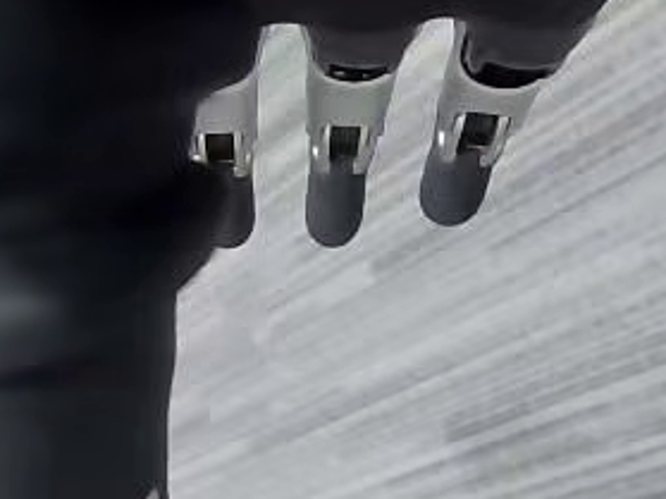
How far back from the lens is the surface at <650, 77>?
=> 65.8 cm
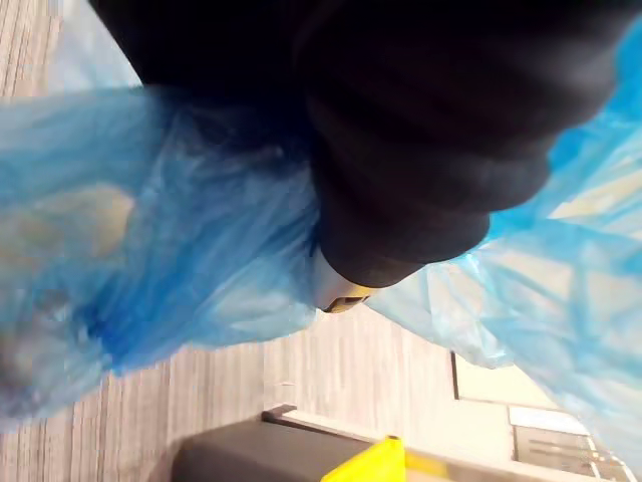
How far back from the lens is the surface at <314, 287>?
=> 12.1 cm
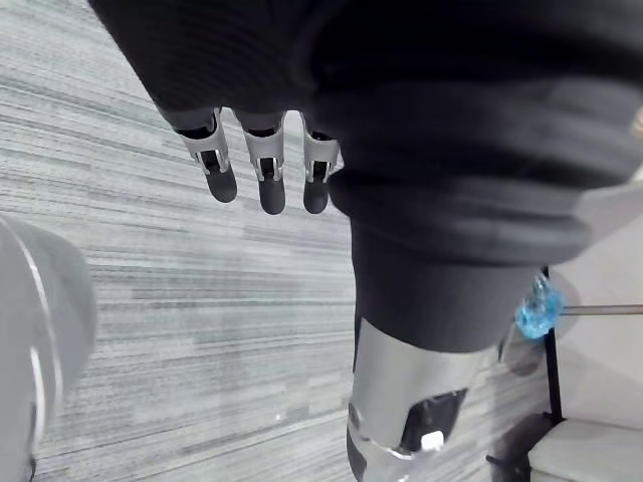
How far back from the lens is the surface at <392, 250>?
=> 6.3 cm
